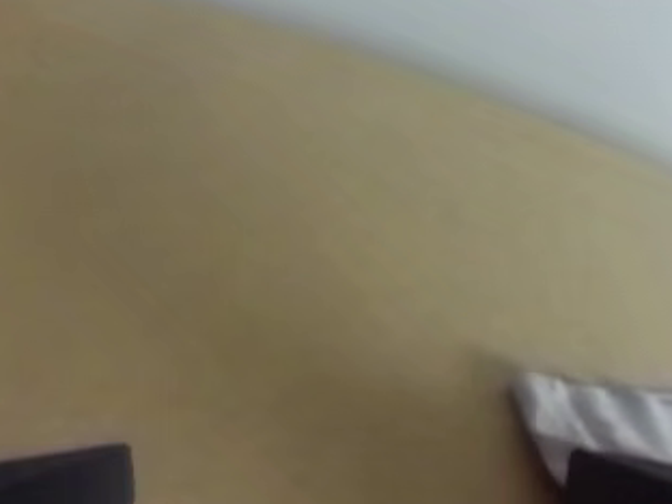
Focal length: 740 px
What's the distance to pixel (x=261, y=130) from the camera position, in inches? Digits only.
17.5

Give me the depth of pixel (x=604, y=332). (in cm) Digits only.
40.7

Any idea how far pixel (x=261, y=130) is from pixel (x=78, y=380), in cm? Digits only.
20.6

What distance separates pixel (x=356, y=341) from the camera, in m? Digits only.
0.352

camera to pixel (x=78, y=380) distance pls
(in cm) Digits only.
29.4

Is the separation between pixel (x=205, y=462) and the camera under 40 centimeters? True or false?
True.

